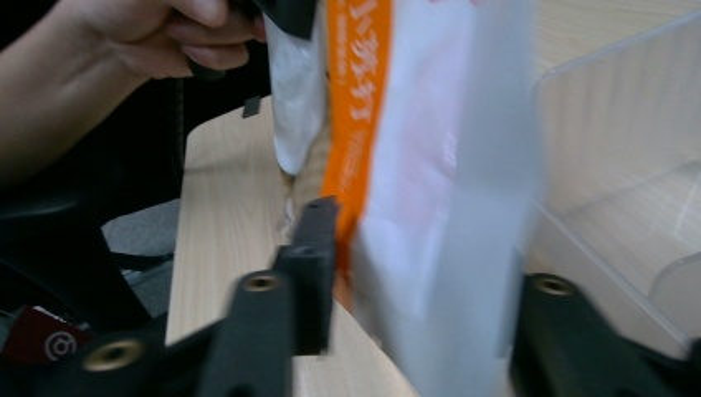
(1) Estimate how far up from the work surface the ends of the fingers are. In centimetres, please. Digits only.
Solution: 10.3
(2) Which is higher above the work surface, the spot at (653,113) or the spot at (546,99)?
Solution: spot at (546,99)
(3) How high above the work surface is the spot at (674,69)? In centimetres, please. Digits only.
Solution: 6.7
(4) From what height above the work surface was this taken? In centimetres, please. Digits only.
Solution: 18.7
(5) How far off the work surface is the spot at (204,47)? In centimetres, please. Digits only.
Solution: 12.7
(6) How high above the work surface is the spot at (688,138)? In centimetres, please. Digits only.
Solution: 1.8
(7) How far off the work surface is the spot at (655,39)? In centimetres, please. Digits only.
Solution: 8.7
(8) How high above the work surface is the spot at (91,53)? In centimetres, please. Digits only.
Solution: 14.2
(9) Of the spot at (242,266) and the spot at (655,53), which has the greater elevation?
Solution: spot at (655,53)
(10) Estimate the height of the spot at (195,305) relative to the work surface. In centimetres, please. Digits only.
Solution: 0.0
